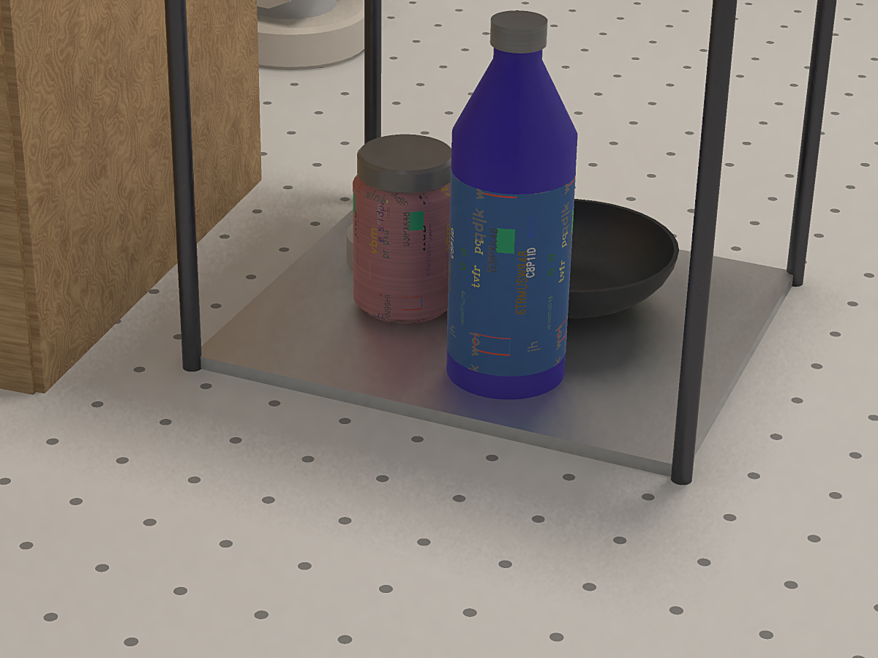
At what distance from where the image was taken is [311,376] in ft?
3.658

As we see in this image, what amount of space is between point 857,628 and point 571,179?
285mm

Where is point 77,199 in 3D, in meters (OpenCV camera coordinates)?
(-0.205, -0.073, 1.108)

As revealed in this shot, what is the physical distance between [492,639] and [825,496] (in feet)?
0.717

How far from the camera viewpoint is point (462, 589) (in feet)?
3.118

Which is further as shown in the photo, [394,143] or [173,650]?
[394,143]

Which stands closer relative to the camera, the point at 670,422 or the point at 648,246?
the point at 670,422

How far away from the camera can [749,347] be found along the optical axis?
3.790 ft

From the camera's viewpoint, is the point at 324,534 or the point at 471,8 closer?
the point at 324,534

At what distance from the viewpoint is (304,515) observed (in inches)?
39.54

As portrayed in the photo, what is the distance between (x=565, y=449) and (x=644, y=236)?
0.711ft

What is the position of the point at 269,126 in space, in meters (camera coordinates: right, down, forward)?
(-0.127, -0.152, 1.464)

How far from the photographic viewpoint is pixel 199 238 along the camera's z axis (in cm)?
128.6

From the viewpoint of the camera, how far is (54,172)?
107.6cm

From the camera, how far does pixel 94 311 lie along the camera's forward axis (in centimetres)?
115.3

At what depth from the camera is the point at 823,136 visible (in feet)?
4.810

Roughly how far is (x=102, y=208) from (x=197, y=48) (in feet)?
0.488
